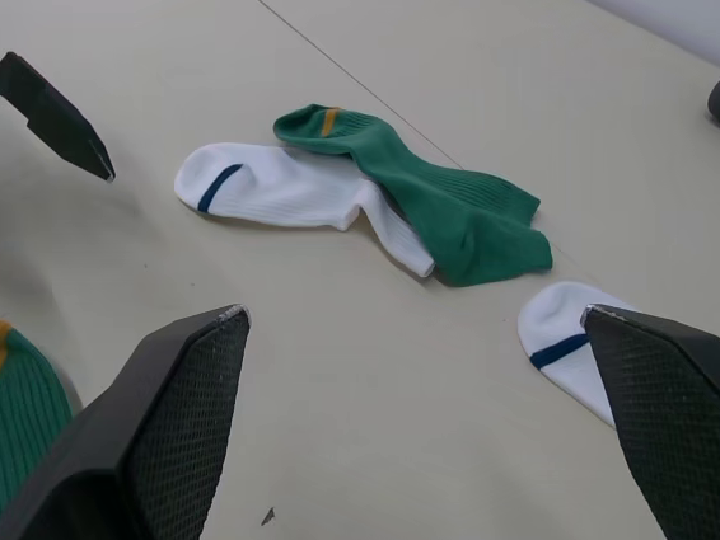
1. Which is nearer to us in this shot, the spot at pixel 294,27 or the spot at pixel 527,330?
spot at pixel 527,330
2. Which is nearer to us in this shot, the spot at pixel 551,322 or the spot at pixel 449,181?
spot at pixel 551,322
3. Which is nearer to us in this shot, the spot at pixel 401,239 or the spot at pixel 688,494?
spot at pixel 688,494
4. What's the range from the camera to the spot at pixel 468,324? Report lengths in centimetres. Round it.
28
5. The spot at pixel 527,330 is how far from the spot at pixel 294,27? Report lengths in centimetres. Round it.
40
